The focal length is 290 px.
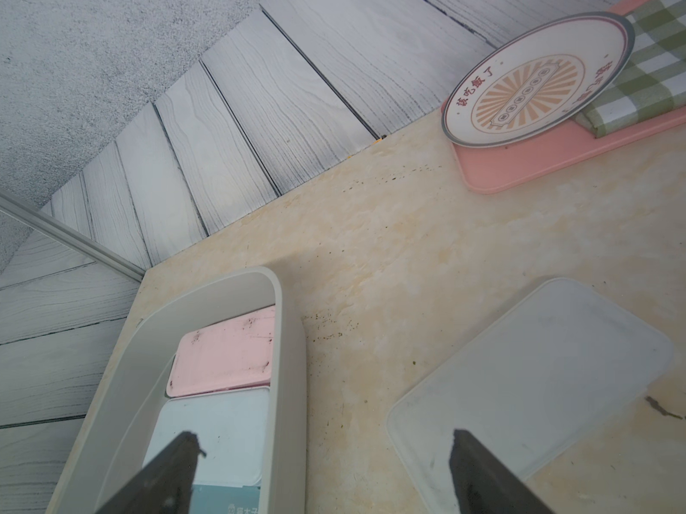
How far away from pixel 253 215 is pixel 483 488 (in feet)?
1.966

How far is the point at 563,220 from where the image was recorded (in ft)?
1.000

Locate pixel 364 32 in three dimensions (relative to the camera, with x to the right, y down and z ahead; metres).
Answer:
(0.029, -0.302, 0.434)

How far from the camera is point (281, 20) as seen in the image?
0.421 meters

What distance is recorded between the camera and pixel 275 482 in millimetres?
218

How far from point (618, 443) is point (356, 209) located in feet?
1.182

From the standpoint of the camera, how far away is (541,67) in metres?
0.391

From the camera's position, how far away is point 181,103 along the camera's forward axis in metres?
0.488

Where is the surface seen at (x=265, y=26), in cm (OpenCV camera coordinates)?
(-11.4, -30.9, 42.4)

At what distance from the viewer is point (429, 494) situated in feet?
0.771

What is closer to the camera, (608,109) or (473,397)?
(473,397)

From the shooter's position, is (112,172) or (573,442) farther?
(112,172)

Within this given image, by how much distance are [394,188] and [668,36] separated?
0.309m

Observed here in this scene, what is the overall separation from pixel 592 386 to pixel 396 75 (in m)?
0.446

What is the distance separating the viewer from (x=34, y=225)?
1.998ft

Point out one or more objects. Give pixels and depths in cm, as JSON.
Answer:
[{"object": "light-grey plastic storage box", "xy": [291, 356], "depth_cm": 30.1}]

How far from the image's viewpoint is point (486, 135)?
38.8cm
